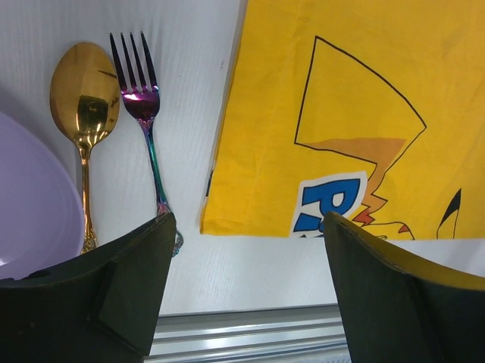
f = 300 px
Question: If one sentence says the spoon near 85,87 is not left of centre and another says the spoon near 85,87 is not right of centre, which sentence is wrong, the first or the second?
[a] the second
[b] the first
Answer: [b]

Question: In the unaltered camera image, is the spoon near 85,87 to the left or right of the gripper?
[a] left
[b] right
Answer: [a]

